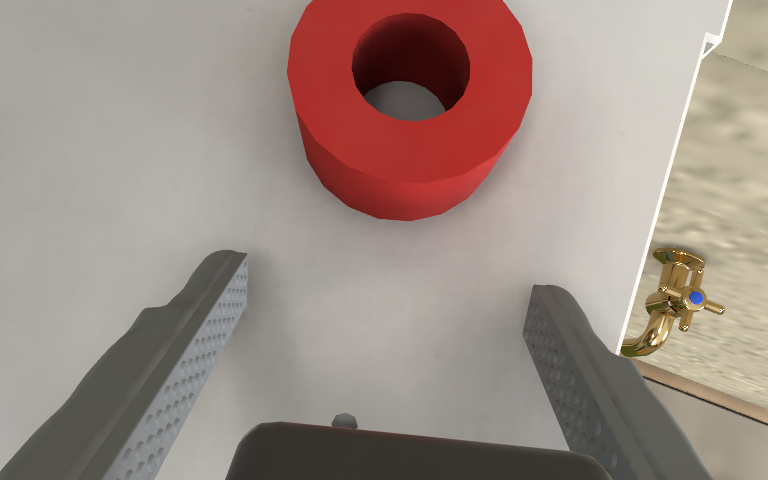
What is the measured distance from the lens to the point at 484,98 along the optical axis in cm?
15.3

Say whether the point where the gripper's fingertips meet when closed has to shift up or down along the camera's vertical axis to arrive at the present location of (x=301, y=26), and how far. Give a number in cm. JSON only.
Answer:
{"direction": "up", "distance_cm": 7.3}

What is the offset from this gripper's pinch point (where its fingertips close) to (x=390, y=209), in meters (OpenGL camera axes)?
(0.001, 0.025, -0.005)

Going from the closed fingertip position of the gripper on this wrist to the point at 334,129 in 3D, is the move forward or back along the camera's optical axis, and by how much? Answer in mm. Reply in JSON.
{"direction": "back", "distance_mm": 18}

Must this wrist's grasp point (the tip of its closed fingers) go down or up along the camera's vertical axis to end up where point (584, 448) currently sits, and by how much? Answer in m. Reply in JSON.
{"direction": "down", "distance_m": 0.026}

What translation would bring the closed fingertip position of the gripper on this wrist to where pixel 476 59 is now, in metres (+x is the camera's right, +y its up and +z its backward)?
(0.024, 0.064, 0.012)

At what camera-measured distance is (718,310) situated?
601 mm

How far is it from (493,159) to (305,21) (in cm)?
6.3

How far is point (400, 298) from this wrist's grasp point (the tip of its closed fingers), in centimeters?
1.2

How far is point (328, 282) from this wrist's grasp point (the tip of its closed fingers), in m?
0.02

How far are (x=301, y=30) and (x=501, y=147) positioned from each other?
0.203ft

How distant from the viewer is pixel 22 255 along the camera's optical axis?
176 mm

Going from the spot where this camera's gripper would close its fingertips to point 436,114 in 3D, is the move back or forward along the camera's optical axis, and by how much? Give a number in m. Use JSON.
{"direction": "forward", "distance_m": 0.025}

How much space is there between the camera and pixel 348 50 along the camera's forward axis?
0.508 ft

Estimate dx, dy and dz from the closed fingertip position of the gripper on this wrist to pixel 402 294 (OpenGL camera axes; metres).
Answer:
(0.004, -0.001, -0.011)

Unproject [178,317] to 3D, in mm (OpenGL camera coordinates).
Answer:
(-44, -17, -124)

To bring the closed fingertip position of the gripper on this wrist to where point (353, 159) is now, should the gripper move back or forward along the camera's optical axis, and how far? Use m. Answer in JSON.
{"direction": "back", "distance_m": 0.020}

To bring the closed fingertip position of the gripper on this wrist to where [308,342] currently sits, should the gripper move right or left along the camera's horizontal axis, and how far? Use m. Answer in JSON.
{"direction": "left", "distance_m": 0.024}

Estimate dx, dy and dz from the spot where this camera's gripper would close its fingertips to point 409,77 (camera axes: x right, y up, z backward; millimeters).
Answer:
(7, 70, -24)

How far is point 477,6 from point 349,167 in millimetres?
58
